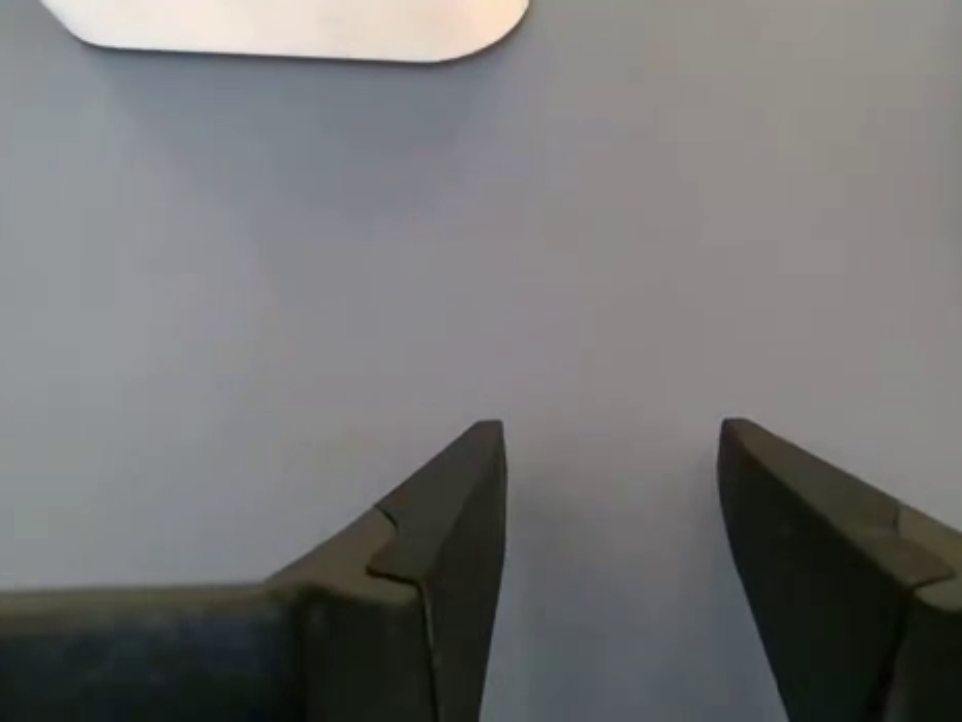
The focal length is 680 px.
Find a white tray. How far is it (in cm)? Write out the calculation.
Location: (274, 17)
Edges: (59, 19), (521, 19)
Size in the image = 521 - 59 = 462 px
True size ≈ 11.1 cm
Depth = focal length × true size / size in the image = 680 × 11.1 / 462 = 16.3 cm
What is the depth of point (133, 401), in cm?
13.4
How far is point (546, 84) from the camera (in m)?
0.170
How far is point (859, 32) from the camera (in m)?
0.174
